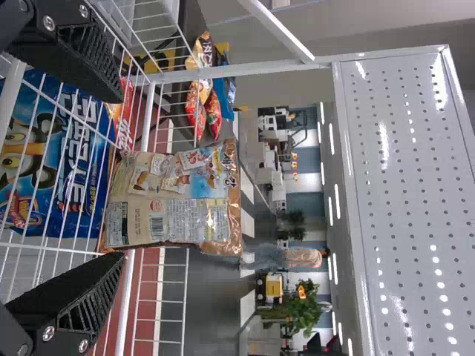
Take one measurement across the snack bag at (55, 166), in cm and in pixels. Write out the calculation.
Real span ≈ 21.6 cm
Edges: (51, 237), (61, 90)
Span in the image = √((61 − 51)² + (237 − 90)²) = 147 px
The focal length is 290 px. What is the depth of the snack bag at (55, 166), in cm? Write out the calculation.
Distance = focal length × real span ÷ span in the image = 290 × 21.6 ÷ 147 = 42.6 cm
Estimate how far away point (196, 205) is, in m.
0.397
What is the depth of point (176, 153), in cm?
42.8
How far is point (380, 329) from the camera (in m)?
0.374
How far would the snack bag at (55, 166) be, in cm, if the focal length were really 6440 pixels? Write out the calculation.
Distance = focal length × real span ÷ span in the image = 6440 × 21.6 ÷ 147 = 946.3 cm
